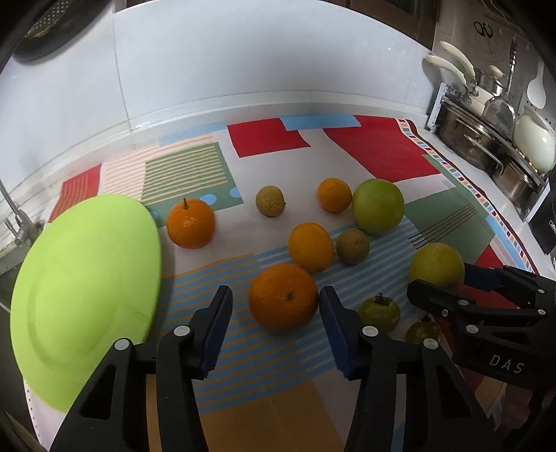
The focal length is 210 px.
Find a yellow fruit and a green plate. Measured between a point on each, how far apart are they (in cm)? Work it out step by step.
Yellow fruit: pixel (309, 243), depth ~ 14.4 cm
Green plate: pixel (113, 297), depth ~ 12.6 cm
Offset in the image plane ~ 15.5 cm
Depth offset = 14.4 - 12.6 = 1.8 cm
Straight-line distance = sqrt(offset in the image plane**2 + depth offset**2) = sqrt(15.5**2 + 1.8**2) = 15.6 cm
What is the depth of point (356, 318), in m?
0.09
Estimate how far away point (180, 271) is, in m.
0.15
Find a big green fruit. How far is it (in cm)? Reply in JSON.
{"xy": [377, 201], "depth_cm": 15.8}
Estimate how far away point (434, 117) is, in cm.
41.2
